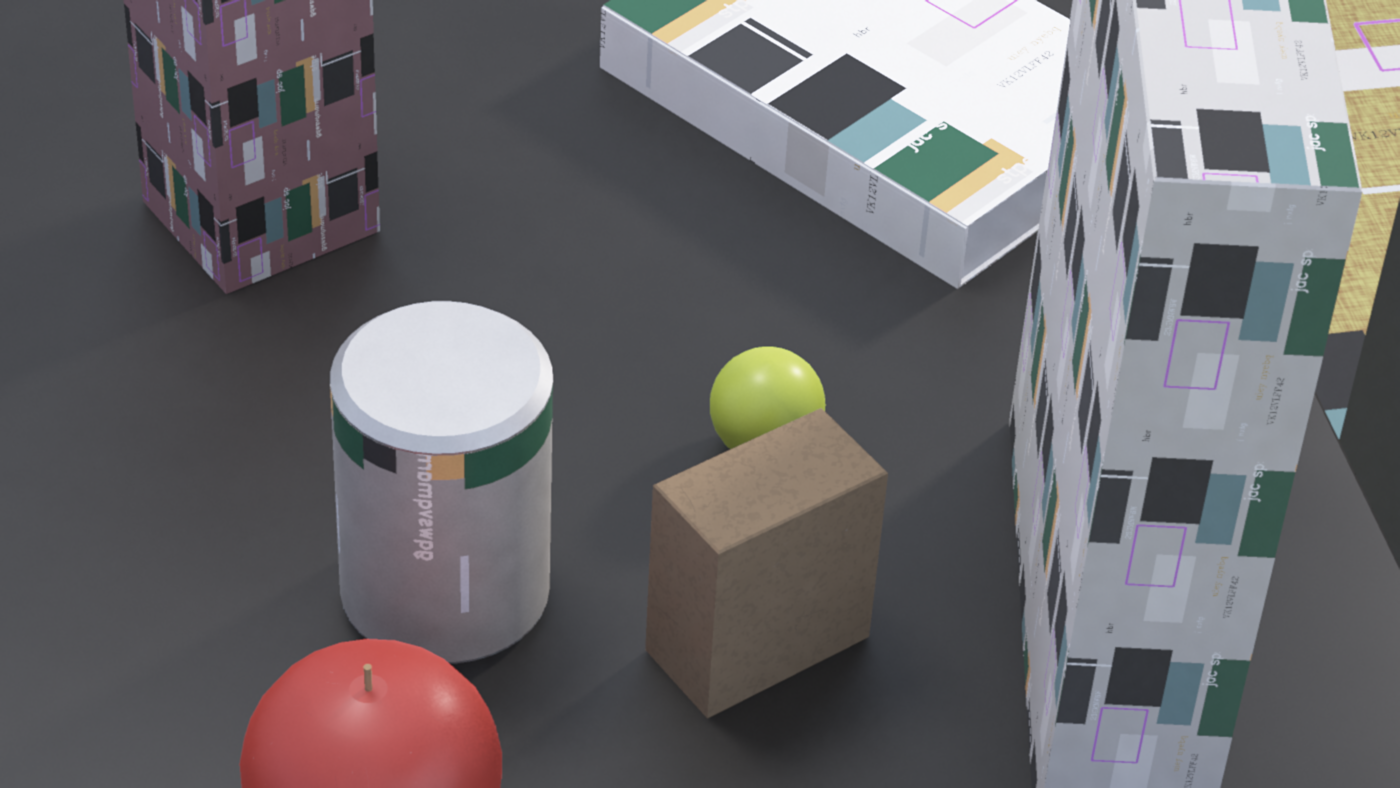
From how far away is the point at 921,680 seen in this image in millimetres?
1126

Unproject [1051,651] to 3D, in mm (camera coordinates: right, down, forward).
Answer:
(115, 84, 1056)

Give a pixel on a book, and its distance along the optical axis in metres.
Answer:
(868, 107), 1.309 metres

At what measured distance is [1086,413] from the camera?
998 mm

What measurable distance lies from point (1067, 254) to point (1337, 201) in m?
0.191

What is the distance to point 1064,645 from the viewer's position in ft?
3.356

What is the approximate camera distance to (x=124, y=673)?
1112mm

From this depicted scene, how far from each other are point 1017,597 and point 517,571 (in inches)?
7.31

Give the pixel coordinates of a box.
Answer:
(763, 561)

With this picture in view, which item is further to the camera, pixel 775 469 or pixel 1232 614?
pixel 775 469

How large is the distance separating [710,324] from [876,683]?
0.634 ft

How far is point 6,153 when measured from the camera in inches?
51.75

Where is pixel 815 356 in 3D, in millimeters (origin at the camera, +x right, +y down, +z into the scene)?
(45, -15, 1246)

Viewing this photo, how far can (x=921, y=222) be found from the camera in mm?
1274

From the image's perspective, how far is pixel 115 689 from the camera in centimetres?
110.7

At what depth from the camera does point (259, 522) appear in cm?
116.8

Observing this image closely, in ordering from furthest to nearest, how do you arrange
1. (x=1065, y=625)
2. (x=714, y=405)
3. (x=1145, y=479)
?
(x=714, y=405), (x=1065, y=625), (x=1145, y=479)

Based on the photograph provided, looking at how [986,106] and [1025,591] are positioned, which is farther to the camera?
[986,106]

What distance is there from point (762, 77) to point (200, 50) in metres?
0.251
